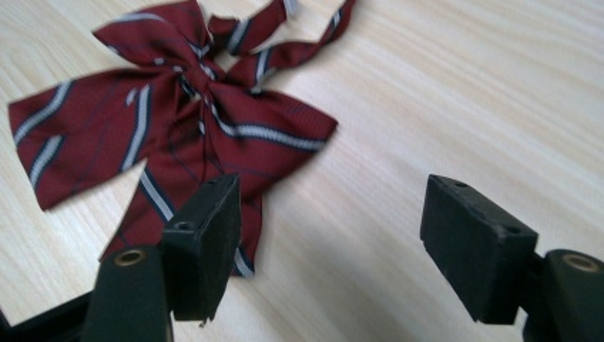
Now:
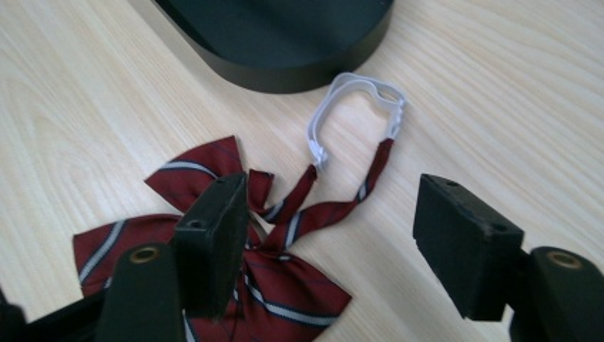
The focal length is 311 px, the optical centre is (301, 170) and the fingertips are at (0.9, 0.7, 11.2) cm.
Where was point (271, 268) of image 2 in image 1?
[240, 97]
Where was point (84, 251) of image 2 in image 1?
[21, 113]
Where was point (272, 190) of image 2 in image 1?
[237, 28]
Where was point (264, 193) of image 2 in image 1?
[228, 34]
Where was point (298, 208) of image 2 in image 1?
[266, 42]
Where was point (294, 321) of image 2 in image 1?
[274, 142]
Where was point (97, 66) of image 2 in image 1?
out of view
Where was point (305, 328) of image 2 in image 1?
[288, 150]
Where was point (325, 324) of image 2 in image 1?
[312, 149]
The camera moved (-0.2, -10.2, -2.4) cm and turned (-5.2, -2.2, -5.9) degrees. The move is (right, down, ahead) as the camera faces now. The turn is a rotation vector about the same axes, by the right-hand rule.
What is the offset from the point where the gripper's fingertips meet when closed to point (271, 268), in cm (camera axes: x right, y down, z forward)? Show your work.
Same point in image 1: (240, 97)
Lens distortion: small
Corrected for the turn = (240, 97) rotated by (5.2, 2.2, 5.9) degrees = (260, 62)
Disparity in y = 62 - 268 = -206 px
Pixels from centre = 62 - 170 = -108 px
Depth = (focal length · move down - pixels from centre · move ahead) / disparity = (311 · (-10.2) - (-108) · (-2.4)) / (-206) = (-3172.2 - 259.2) / (-206) = -3431.4 / (-206) = 16.7 cm
Right of the camera = (x - centre x) · depth / focal length = (271 - 301) · 16.7 / 311 = -1.6 cm
Down from the camera = (y - centre y) · depth / focal length = (268 - 170) · 16.7 / 311 = 5.3 cm
From the fingertips = (right, down, depth) - fingertips = (-1.6, 5.3, 16.7) - (0.9, 0.7, 11.2) = (-2.5, 4.6, 5.5) cm
Between the fingers? no
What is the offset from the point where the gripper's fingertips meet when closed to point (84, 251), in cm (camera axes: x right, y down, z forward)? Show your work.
Same point in image 1: (21, 113)
Lens distortion: small
Corrected for the turn = (21, 113) rotated by (5.2, 2.2, 5.9) degrees = (44, 58)
Disparity in y = 58 - 251 = -193 px
Pixels from centre = 58 - 170 = -112 px
Depth = (focal length · move down - pixels from centre · move ahead) / disparity = (311 · (-10.2) - (-112) · (-2.4)) / (-193) = (-3172.2 - 268.8) / (-193) = -3441 / (-193) = 17.8 cm
Right of the camera ≈ -12.6 cm
Down from the camera ≈ 4.7 cm
From the fingertips = (right, down, depth) - fingertips = (-12.6, 4.7, 17.8) - (0.9, 0.7, 11.2) = (-13.5, 4.0, 6.6) cm
Between the fingers? no
